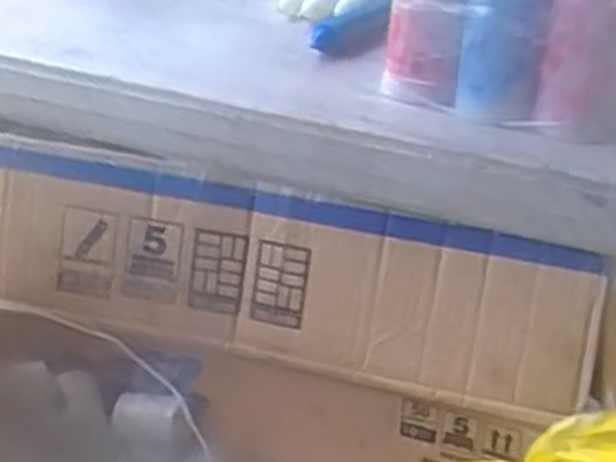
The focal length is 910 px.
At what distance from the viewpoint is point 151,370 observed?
0.643 m

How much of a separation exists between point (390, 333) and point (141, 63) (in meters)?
0.262

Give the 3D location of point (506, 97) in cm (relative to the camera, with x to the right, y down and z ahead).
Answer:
(12.5, -8.4, 57.4)

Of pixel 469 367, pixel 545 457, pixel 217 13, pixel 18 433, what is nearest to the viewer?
pixel 545 457

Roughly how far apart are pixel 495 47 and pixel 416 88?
6.1cm

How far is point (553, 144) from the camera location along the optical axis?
1.796 ft

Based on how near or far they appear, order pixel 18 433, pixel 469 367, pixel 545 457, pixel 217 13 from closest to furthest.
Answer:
pixel 545 457 → pixel 469 367 → pixel 18 433 → pixel 217 13

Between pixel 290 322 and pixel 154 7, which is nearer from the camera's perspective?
pixel 290 322

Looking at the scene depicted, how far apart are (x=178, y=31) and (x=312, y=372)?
292 millimetres

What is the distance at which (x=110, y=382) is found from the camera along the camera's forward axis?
64.4cm

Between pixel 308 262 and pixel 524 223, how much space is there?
0.473 feet

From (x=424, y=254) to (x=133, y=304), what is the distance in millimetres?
208

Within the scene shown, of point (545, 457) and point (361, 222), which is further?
point (361, 222)

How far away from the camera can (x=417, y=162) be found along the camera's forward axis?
0.564m

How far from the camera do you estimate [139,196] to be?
2.053 feet

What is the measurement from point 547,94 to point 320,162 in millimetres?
147

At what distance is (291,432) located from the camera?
638 millimetres

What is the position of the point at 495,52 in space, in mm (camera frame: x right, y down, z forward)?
(116, -111, 566)

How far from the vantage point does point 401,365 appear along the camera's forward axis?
22.89 inches

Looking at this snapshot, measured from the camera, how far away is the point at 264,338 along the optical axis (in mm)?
618

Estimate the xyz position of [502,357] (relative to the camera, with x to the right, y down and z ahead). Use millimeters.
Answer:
(121, 79, 562)

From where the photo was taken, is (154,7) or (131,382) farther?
(154,7)

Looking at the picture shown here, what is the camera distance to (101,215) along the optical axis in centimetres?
63.4
